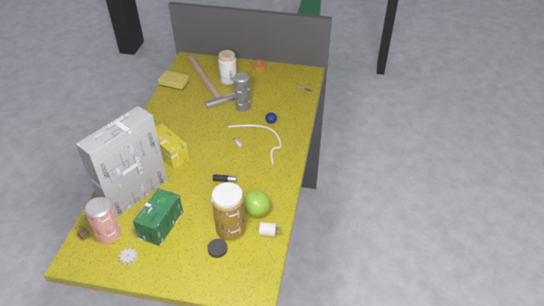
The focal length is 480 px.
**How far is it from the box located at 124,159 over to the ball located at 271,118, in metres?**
approx. 0.53 metres

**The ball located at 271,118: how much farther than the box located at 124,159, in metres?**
approx. 0.34 metres

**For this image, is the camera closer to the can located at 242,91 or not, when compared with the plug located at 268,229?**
no

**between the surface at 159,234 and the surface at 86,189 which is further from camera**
the surface at 86,189

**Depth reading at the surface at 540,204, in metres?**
approx. 2.29 metres

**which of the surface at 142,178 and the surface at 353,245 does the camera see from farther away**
the surface at 353,245

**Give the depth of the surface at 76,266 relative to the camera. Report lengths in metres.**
approx. 1.24 metres

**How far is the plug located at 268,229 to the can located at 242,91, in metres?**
approx. 0.53 metres

